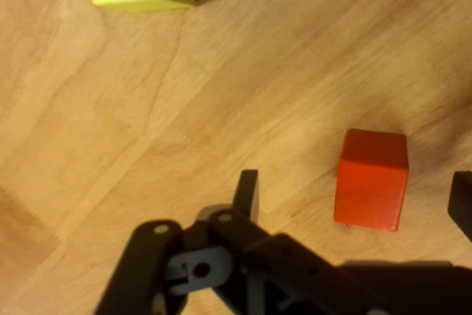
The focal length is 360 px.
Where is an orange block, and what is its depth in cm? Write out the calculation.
Location: (370, 195)
Endpoints: (364, 227), (378, 131)
Size in pixels = sqrt((378 - 364)**2 + (227 - 131)**2) = 97 px
True size ~ 4.4 cm
Distance from the camera = focal length * true size / size in pixels = 360 * 4.4 / 97 = 16.3 cm
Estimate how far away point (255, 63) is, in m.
0.174
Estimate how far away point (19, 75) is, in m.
0.218
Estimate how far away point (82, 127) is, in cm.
22.2
